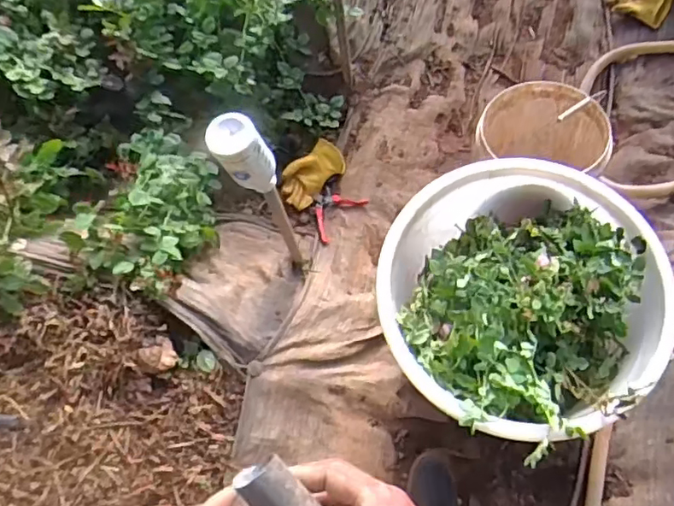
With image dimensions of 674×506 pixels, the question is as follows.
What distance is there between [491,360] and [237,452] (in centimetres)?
52.7

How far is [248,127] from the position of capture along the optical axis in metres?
0.879

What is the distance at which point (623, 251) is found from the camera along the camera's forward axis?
39.71 inches

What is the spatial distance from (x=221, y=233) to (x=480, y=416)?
0.787 meters

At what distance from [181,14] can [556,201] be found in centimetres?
99.0

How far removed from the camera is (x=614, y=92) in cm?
151.7

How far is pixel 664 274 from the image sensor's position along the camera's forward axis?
3.187 feet

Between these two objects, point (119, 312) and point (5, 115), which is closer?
point (119, 312)

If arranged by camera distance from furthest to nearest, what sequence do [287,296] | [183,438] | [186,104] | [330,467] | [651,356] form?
[186,104], [287,296], [183,438], [651,356], [330,467]

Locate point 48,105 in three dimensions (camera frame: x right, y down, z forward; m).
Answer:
(-0.675, -0.351, 1.449)

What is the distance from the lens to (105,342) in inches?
44.49

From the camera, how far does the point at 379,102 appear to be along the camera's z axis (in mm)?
1557

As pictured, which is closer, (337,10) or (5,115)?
(337,10)

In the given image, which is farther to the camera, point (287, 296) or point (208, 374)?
point (287, 296)

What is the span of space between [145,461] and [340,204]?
71.8 cm

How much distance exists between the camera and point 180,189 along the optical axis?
4.143 ft

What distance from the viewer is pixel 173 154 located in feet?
4.477

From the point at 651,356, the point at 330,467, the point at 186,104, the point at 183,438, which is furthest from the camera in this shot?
the point at 186,104

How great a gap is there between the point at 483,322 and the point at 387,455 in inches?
16.40

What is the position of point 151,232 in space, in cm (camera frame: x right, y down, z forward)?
(-35.8, -4.2, 118.3)

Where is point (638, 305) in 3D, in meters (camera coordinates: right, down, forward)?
(0.566, 0.100, 1.022)

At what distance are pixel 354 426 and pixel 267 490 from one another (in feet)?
3.035

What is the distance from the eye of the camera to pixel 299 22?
1.516 meters
